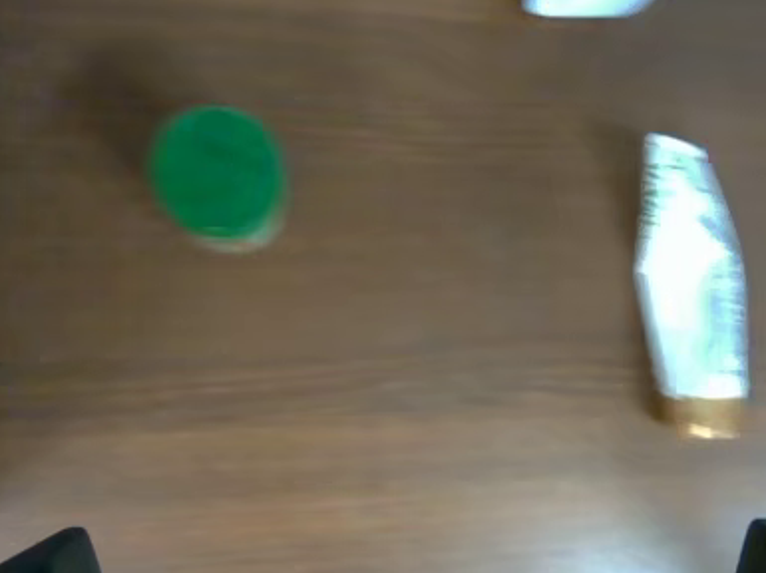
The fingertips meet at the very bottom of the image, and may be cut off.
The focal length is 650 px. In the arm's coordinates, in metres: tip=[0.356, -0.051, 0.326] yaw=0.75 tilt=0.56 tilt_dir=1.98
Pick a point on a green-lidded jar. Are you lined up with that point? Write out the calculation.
Green-lidded jar: at (215, 170)
Going straight down, the gripper lands at: (315, 418)
Gap right in the image ≈ -0.057 m
Gap up in the image ≈ 0.134 m
Image right, in the arm's axes = (cos(yaw), sin(yaw)) = (cos(0.75), sin(0.75)) = (0.732, 0.682)
Image up, in the arm's axes = (-sin(yaw), cos(yaw)) = (-0.682, 0.732)
Move = gap right * image right + gap up * image up = -0.057 * (0.732, 0.682) + 0.134 * (-0.682, 0.732) = (-0.133, 0.059) m
New position = tip + move = (0.356, -0.051) + (-0.133, 0.059) = (0.223, 0.008) m
Distance to move = sqrt((-0.133)^2 + 0.059^2) = 0.145 m
Lined up (within 0.02 m)? 0.145 >= 0.02, so no
